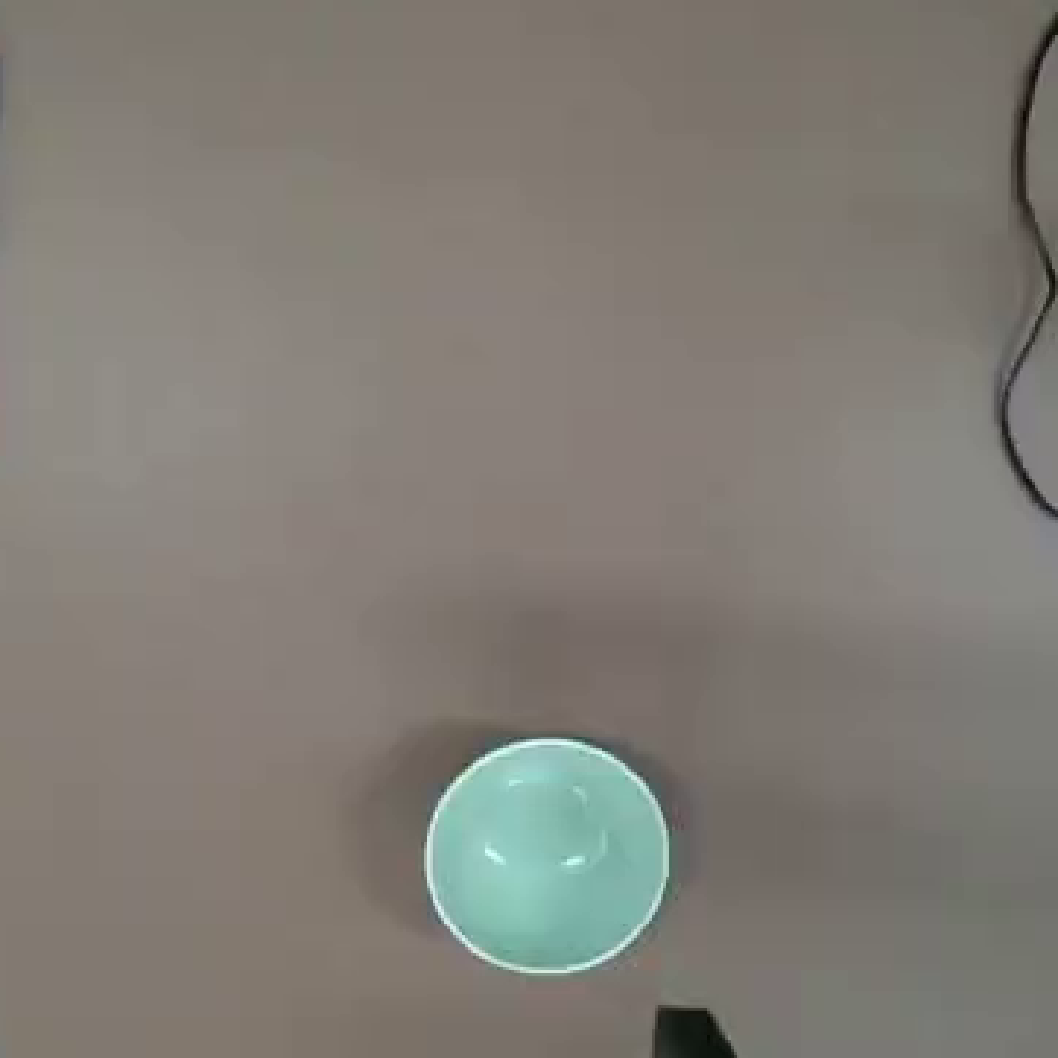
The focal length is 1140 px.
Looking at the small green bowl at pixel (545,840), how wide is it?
Approximately 121mm.
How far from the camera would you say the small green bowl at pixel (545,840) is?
The depth is 594mm.
